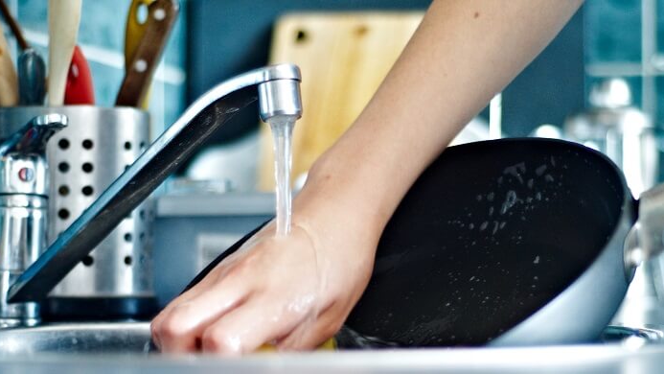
I'd like to know the distance between the black frying pan @ x=520, y=246 and the red-handled utensil @ x=79, y=81. (in cm)
45.0 cm
Checking: how far is the red-handled utensil @ x=79, y=81 from my camera right now, in cm?
134.0 cm
